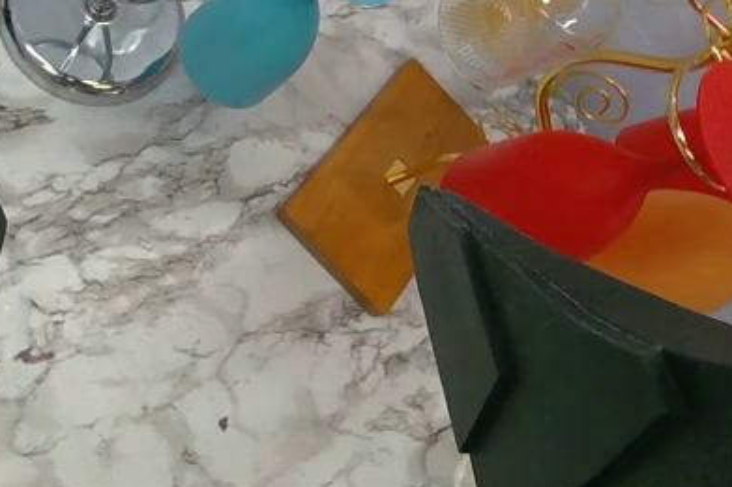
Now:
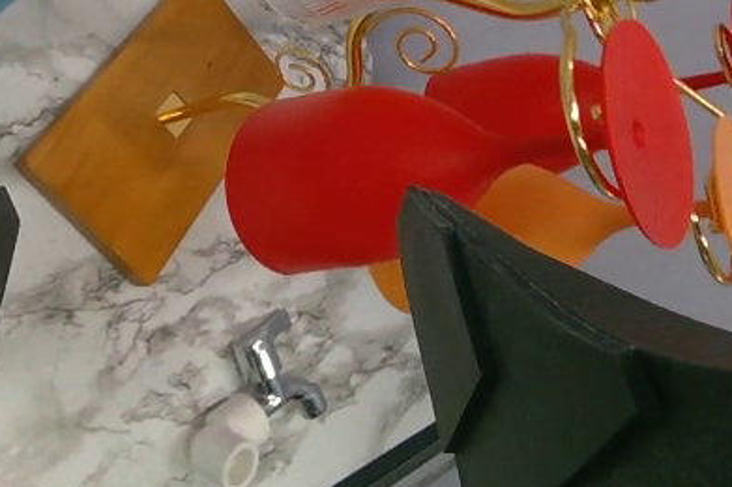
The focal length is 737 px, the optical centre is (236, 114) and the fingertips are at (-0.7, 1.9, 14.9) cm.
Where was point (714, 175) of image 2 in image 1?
out of view
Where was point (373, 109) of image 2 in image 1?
[539, 149]
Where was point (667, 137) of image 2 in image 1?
out of view
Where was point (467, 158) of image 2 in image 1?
[620, 181]
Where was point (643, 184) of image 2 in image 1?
out of view
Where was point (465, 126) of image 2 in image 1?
[620, 155]
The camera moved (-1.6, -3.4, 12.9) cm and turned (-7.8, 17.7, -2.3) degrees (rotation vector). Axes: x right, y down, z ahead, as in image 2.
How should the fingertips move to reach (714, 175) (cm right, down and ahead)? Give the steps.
Same point in image 1: out of view, so can't triangulate
Estimated depth ≈ 28.3 cm
Right of the camera ≈ 18.6 cm
Down from the camera ≈ 2.4 cm
Offset = (right, down, depth) - fingertips = (18.6, 2.4, 28.3) - (-0.7, 1.9, 14.9) = (19.3, 0.5, 13.4) cm
Between the fingers? no
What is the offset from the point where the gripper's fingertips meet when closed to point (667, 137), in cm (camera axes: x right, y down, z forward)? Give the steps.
Same point in image 1: out of view, so can't triangulate
Estimated depth ≈ 25.3 cm
Right of the camera ≈ 15.0 cm
Down from the camera ≈ 0.8 cm
Offset = (right, down, depth) - fingertips = (15.0, 0.8, 25.3) - (-0.7, 1.9, 14.9) = (15.7, -1.1, 10.4) cm
Between the fingers? no
